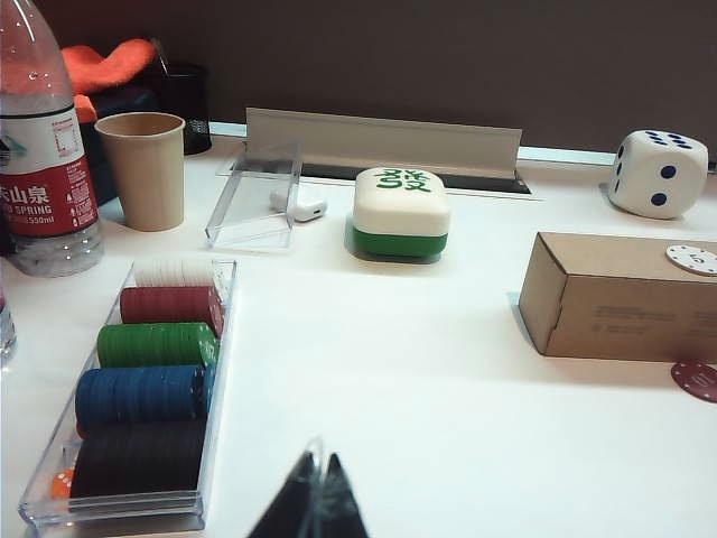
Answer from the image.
is the paper cup more right than the gripper fingers
Reply YES or NO.
=> NO
is the box at (601,296) more right than the gripper fingers
Reply YES or NO.
=> YES
What is the projected distance from the fingertips to the box at (601,296) along the approach direction (centimeters)?
=> Along where the gripper points, the separation between its tips and the box at (601,296) is 22.3 cm.
